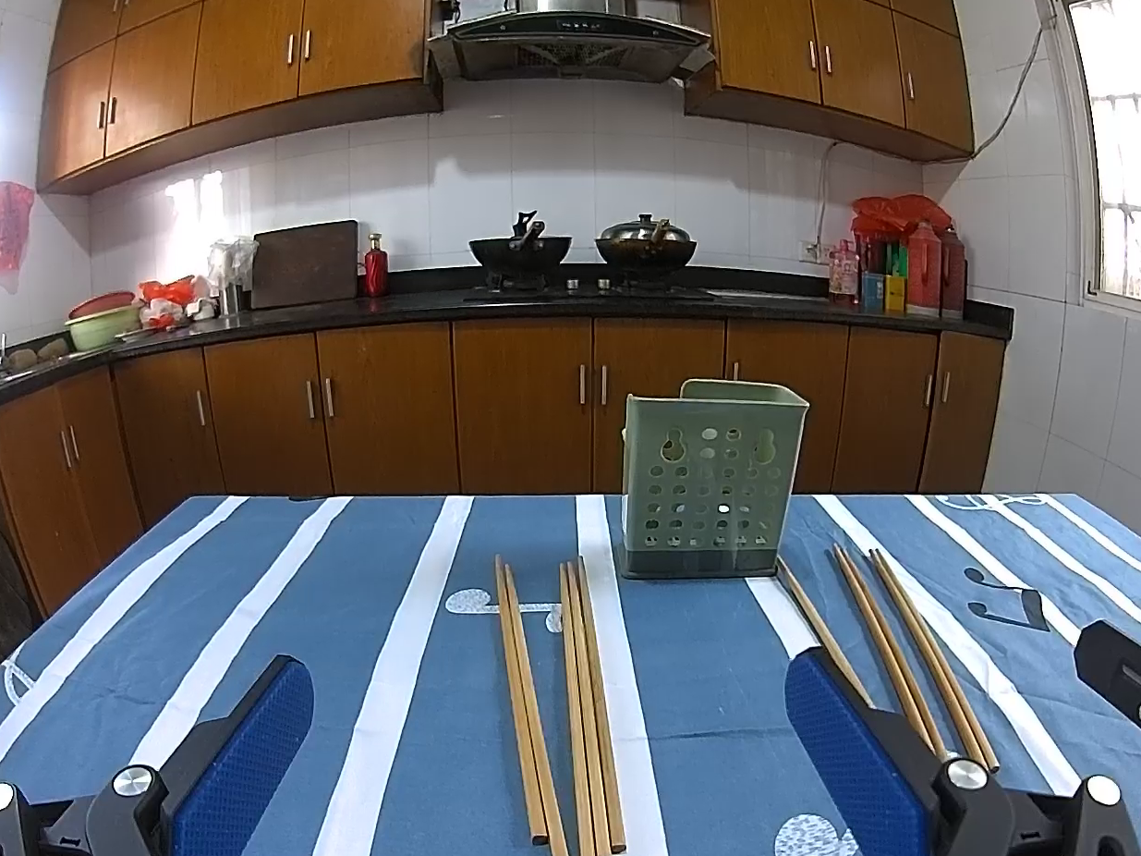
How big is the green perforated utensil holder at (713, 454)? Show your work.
Actual size ≈ 15.6 cm
Opposite edges: (708, 576), (718, 380)
Size in the image = √((718 − 708)² + (576 − 380)²) = 196 px
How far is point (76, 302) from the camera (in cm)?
169.0
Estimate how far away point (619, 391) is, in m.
1.547
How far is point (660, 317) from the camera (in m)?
1.477
